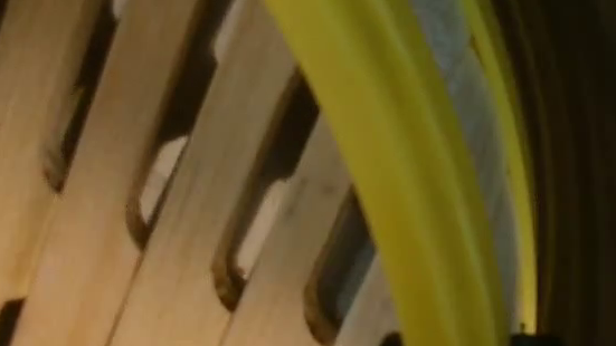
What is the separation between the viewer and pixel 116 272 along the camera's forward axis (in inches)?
5.51

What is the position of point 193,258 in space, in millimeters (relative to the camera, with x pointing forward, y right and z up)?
(137, -15, -11)

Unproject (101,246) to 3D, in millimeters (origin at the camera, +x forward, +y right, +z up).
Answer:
(140, -27, -10)

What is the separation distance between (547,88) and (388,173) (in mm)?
61

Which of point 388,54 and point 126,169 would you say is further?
point 126,169

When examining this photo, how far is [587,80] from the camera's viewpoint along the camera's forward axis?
0.440 ft

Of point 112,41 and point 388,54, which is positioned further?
point 112,41

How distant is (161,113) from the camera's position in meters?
0.133

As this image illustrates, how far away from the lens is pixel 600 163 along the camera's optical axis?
5.39 inches

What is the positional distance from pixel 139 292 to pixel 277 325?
0.064 feet

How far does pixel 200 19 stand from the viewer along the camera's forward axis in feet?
0.420

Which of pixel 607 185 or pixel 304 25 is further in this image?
pixel 607 185

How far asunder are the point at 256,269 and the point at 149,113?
0.96 inches

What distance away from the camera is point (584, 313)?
0.145 m

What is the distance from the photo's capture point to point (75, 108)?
0.136 metres

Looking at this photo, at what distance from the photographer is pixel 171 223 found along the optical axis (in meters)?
0.136

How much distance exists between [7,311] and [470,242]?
82 mm

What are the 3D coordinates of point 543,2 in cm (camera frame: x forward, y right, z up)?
(13.4, 3.2, 2.3)

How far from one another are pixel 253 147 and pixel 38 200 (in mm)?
30

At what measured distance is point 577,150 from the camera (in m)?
0.139
